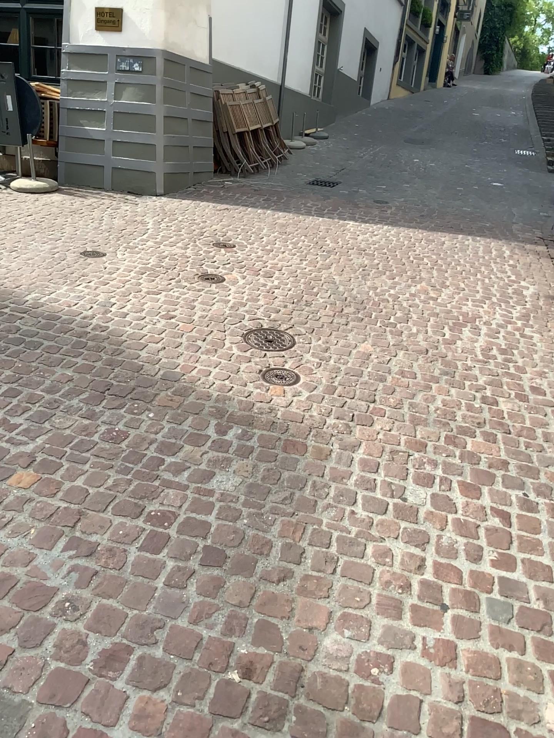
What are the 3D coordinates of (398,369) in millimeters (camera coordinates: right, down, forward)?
(655, 43, 3287)

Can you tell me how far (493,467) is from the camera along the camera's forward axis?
2.58m

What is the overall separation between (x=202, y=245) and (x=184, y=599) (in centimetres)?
354

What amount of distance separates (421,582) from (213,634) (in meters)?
0.69

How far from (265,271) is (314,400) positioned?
1.81 metres

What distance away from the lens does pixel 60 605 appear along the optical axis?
1754 mm

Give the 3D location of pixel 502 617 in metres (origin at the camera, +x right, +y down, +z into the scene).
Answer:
(0.69, 0.78, 1.87)

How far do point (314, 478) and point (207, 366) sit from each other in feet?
3.23

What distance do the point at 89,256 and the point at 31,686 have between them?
348 centimetres

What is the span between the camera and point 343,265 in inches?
189

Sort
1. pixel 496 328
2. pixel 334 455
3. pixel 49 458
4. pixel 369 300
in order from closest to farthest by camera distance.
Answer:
pixel 49 458 → pixel 334 455 → pixel 496 328 → pixel 369 300

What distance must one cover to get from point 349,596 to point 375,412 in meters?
1.14

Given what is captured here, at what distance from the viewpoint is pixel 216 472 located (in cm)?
239

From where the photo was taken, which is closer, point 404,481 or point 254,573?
point 254,573

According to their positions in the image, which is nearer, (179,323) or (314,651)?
(314,651)

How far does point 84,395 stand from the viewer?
9.15 ft

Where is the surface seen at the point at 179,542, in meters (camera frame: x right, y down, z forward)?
(-0.32, 0.60, 2.02)

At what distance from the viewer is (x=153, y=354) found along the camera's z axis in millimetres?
3186

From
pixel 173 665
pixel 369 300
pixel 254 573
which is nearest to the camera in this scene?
pixel 173 665

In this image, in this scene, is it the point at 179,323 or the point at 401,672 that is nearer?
the point at 401,672

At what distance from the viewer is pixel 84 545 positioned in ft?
6.45

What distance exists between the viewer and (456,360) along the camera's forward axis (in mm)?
3441

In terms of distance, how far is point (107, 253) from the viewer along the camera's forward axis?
15.2 ft
